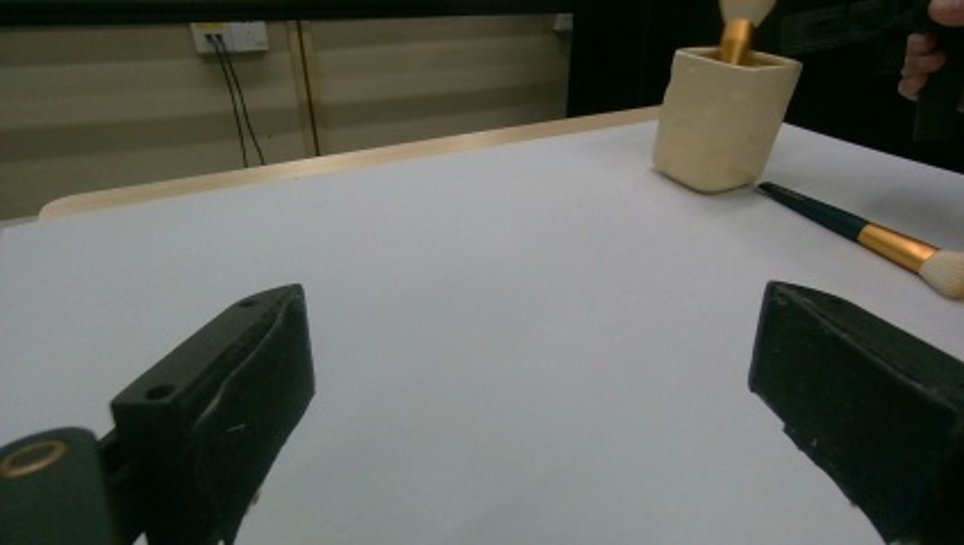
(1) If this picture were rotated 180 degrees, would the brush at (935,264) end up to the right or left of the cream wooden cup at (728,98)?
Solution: left
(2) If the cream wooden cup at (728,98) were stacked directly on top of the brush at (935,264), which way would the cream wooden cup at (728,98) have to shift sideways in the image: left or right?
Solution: right
